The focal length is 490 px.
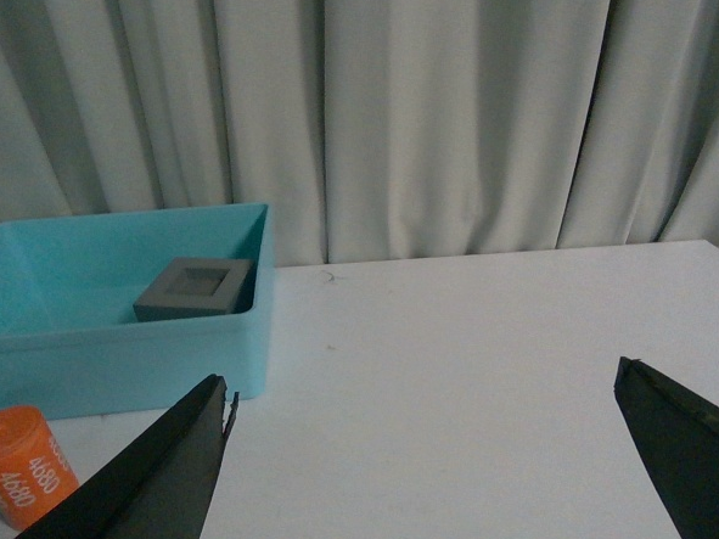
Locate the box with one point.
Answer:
[96,361]

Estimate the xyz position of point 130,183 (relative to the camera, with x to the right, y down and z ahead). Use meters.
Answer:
(-0.273, -0.103, 0.578)

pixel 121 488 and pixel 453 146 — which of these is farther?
pixel 453 146

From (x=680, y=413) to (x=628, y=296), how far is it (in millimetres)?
564

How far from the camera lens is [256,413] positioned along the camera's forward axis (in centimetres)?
44.0

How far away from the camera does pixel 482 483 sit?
1.219ft

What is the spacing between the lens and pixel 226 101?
0.530 meters

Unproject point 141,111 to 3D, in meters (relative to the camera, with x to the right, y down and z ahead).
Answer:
(-0.247, -0.180, 0.549)

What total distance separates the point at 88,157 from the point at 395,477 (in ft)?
1.619

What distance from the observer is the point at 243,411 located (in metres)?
0.442

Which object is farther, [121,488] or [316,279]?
[316,279]

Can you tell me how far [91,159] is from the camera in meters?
0.569

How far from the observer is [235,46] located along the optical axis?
1.629 feet

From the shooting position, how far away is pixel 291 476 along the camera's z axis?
383 millimetres

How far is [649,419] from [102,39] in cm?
57.7

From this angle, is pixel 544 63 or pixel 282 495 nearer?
pixel 282 495

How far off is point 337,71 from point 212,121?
6.03 inches

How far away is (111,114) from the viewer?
530 mm

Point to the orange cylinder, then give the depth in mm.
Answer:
(16, 465), 316 mm
